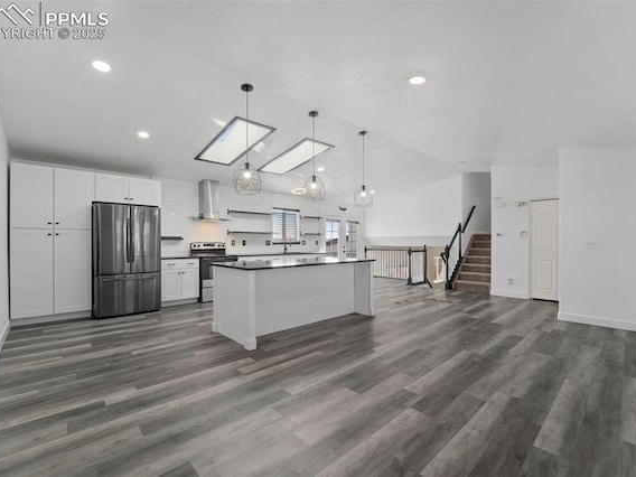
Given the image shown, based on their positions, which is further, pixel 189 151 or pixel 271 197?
pixel 271 197

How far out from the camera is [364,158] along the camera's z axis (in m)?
6.93

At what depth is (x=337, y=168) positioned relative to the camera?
24.1 feet

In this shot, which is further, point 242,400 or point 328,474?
point 242,400

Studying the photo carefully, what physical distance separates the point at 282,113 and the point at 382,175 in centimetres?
414

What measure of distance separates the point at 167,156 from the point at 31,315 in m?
3.15

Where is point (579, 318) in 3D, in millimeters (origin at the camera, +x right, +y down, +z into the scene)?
(3968, 1212, 4618)

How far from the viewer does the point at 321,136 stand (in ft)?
18.5

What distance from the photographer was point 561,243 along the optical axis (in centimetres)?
478

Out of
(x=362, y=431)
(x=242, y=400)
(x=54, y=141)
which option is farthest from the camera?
(x=54, y=141)

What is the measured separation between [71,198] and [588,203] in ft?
26.1

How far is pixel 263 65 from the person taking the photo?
10.5ft

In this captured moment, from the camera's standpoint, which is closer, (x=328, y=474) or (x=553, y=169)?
(x=328, y=474)

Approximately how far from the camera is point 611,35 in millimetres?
2183

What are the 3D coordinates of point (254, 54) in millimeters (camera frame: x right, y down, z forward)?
(-599, -1756, 2993)

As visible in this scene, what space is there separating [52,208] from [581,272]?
8.15 metres

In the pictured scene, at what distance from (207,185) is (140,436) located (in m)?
5.53

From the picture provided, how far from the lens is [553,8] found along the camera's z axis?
2.04 meters

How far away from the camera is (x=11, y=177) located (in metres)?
4.61

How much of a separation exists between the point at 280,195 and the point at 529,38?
6775mm

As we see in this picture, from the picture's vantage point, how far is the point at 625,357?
3.26m

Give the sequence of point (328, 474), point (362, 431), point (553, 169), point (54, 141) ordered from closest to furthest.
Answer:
point (328, 474)
point (362, 431)
point (54, 141)
point (553, 169)

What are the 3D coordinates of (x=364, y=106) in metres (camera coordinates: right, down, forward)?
(0.60, -1.69, 3.99)
